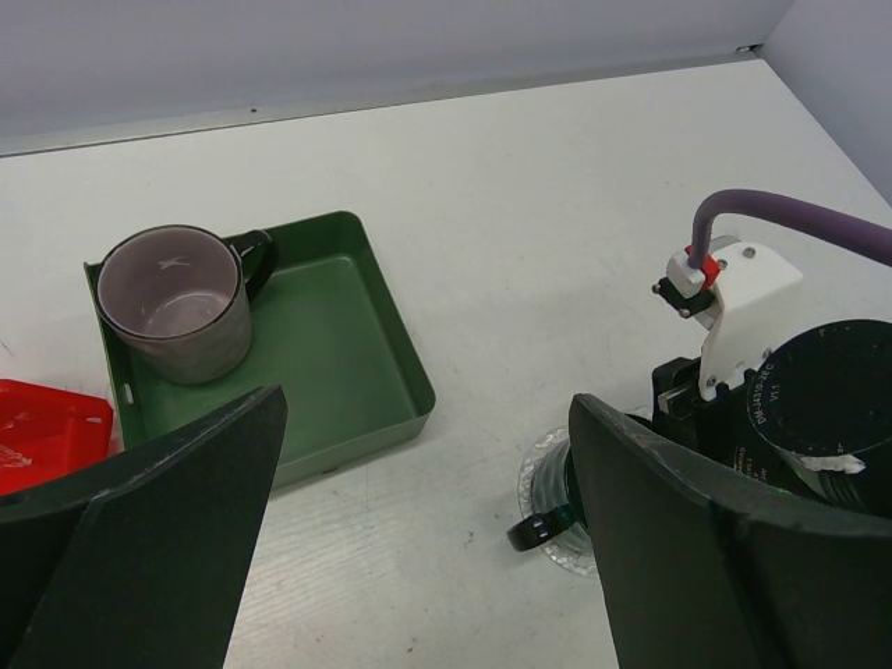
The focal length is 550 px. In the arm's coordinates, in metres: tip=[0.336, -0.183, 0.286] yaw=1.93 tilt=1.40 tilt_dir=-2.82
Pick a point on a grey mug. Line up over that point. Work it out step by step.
Grey mug: at (174, 293)
Going straight down, the gripper lands at: (368, 552)
Offset right in the image ≈ -0.161 m
Offset up in the image ≈ 0.172 m
Image right, in the arm's axes = (cos(yaw), sin(yaw)) = (cos(1.93), sin(1.93)) = (-0.352, 0.936)
Image up, in the arm's axes = (-sin(yaw), cos(yaw)) = (-0.936, -0.352)
Move = offset right × image right + offset up × image up = -0.161 × (-0.352, 0.936) + 0.172 × (-0.936, -0.352) = (-0.104, -0.211) m
Target = tip + move = (0.336, -0.183) + (-0.104, -0.211) = (0.232, -0.394) m
Distance to move = √((-0.104)² + (-0.211)²) = 0.235 m
Lined up before the move (within 0.02 m)? 0.235 ≥ 0.02, so no
